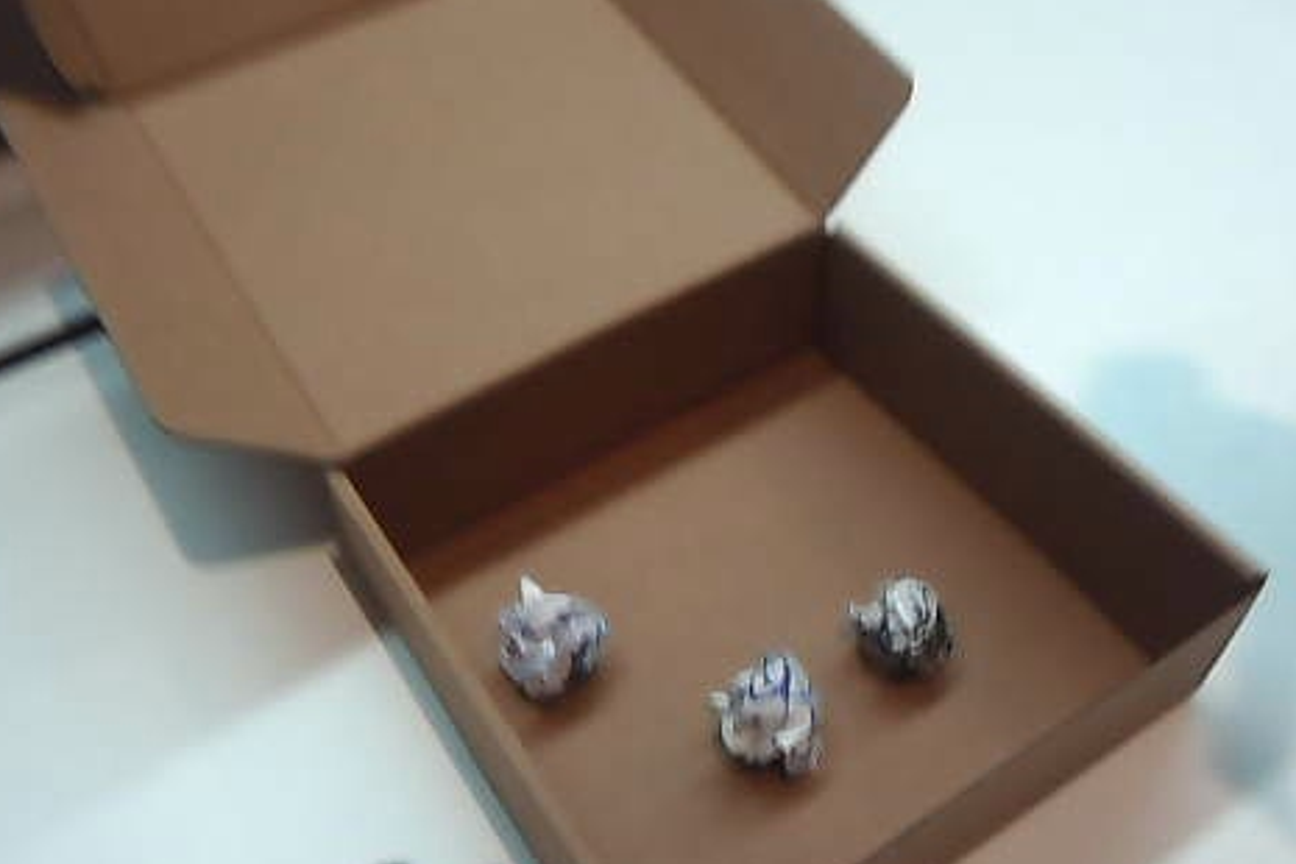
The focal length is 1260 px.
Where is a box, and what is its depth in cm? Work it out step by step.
Location: (436, 190)
Opposite edges: (341, 518), (888, 127)
Size in the image = sqrt((888 - 341)**2 + (518 - 127)**2) = 672 px
True size ~ 23.3 cm
Distance from the camera = focal length * true size / size in the image = 1260 * 23.3 / 672 = 43.7 cm
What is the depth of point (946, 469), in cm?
45.5
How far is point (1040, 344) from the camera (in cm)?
49.4
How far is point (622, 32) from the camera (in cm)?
50.4
